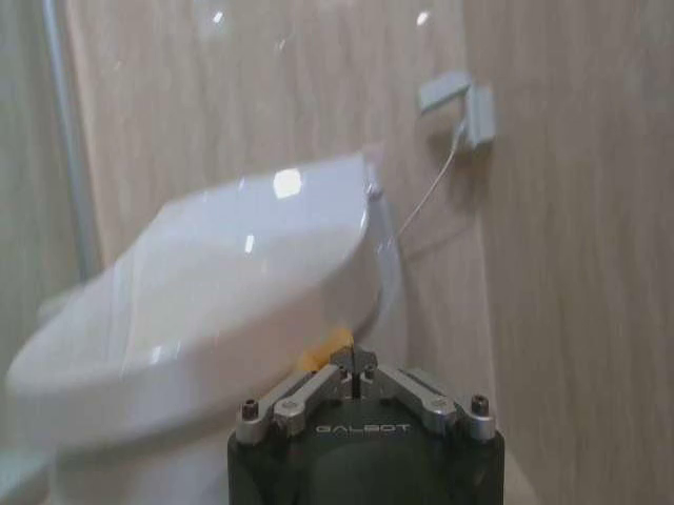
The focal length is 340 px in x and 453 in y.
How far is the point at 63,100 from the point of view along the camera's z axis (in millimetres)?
815

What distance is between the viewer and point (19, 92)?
0.79m

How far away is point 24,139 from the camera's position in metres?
0.80

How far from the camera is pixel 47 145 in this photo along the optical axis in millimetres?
818
